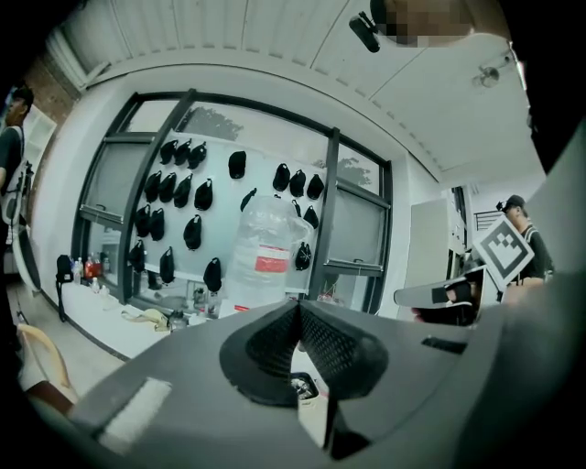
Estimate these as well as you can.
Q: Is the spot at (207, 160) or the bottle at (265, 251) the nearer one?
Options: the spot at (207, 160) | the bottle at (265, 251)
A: the bottle at (265, 251)
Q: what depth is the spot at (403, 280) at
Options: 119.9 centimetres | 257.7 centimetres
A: 119.9 centimetres
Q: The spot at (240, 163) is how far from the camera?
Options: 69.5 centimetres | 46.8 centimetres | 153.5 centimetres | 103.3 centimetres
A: 103.3 centimetres
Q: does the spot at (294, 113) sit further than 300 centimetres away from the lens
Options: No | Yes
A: No
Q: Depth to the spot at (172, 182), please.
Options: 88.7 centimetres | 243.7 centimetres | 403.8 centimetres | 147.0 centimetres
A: 88.7 centimetres
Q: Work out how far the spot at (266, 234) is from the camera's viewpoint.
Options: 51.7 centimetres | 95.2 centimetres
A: 51.7 centimetres
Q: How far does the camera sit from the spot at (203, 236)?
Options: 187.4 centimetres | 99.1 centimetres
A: 99.1 centimetres
